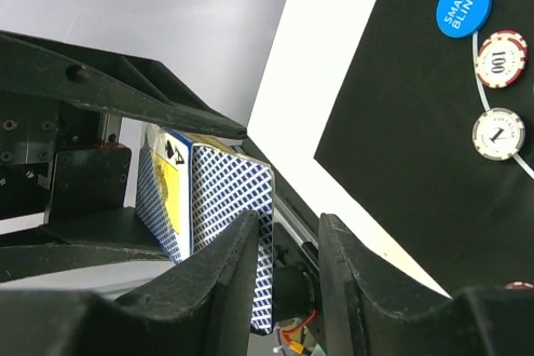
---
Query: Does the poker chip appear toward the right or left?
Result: right
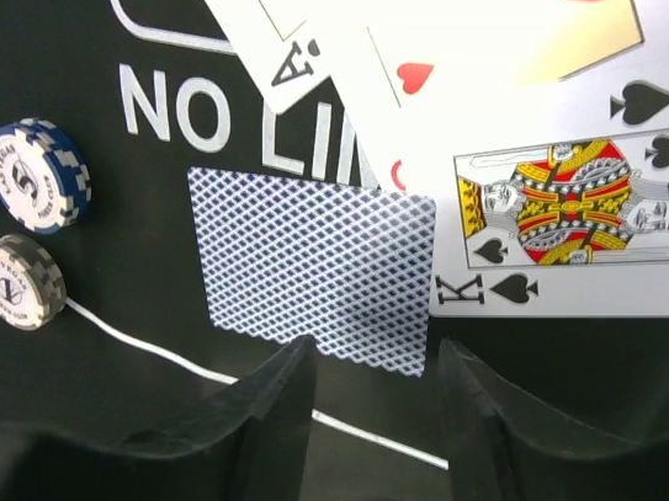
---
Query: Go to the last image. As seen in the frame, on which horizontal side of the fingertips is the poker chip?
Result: left
